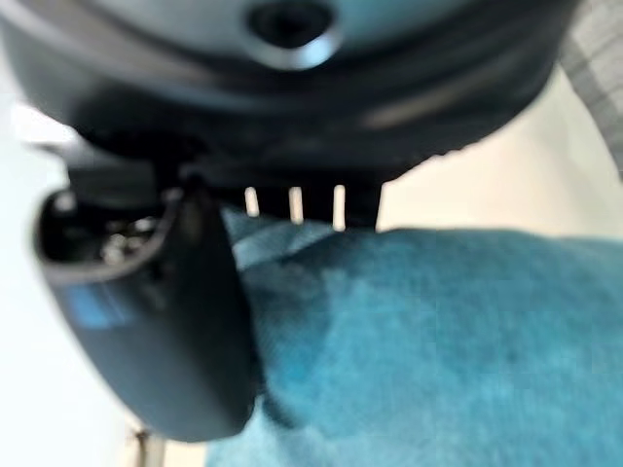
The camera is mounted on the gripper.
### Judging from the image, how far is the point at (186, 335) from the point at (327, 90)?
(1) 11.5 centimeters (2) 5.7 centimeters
2

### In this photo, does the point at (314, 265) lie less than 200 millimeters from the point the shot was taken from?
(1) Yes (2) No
1

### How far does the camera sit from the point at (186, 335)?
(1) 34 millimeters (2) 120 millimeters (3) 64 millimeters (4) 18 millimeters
3

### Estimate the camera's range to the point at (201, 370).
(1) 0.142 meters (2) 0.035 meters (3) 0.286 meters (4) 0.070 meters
4

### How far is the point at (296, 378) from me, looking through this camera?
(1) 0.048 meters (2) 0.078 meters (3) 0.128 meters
2

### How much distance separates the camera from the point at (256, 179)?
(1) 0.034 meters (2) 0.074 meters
2

